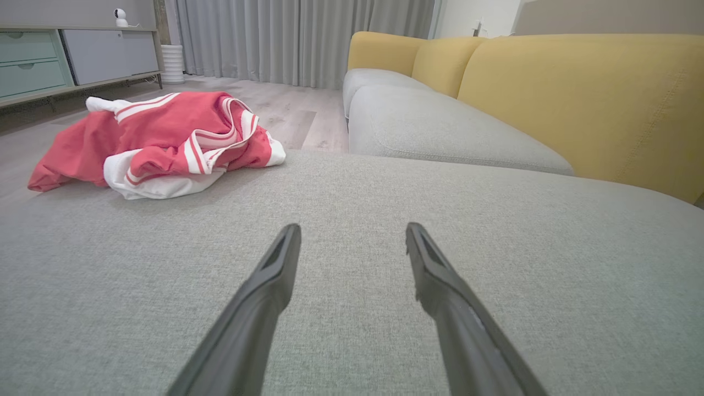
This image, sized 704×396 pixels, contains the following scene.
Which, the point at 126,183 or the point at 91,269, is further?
the point at 126,183

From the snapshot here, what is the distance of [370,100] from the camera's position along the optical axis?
1.104 meters

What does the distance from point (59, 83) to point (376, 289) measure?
233.5 cm

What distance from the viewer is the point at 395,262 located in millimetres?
224

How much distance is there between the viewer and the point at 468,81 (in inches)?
57.04

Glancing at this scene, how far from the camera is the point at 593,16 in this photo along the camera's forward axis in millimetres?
1048

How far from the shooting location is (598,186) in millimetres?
443

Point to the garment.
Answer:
(159, 143)

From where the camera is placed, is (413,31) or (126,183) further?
(413,31)

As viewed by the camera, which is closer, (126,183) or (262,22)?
(126,183)

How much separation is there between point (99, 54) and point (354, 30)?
100.43 inches

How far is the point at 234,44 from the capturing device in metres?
3.264

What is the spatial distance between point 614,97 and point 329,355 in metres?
0.902

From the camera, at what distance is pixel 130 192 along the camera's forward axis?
0.867ft

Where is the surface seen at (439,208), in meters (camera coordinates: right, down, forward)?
(0.098, -0.002, 0.301)

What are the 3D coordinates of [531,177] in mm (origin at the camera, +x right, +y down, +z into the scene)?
(294, -53, 434)

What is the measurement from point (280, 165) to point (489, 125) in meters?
0.732

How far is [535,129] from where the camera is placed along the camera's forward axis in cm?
90.2
